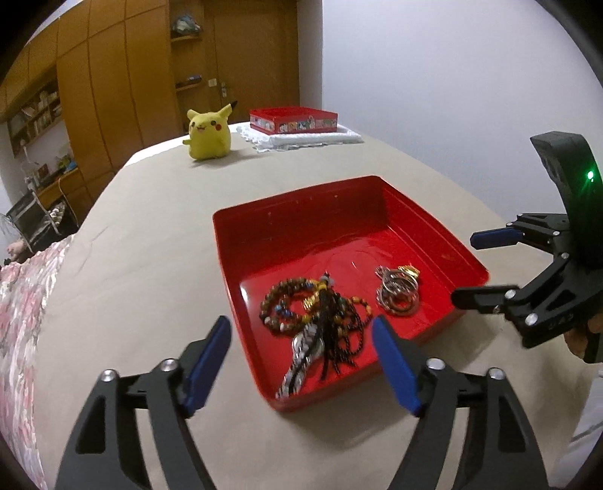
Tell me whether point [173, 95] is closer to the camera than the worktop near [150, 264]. no
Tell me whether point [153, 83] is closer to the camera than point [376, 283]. no
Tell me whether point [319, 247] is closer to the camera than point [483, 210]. yes
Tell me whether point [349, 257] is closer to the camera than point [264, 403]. no
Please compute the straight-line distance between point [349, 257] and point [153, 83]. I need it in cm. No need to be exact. 205 centimetres
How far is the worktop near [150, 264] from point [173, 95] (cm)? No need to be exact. 186 centimetres
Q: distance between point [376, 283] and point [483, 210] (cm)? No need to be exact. 38 centimetres
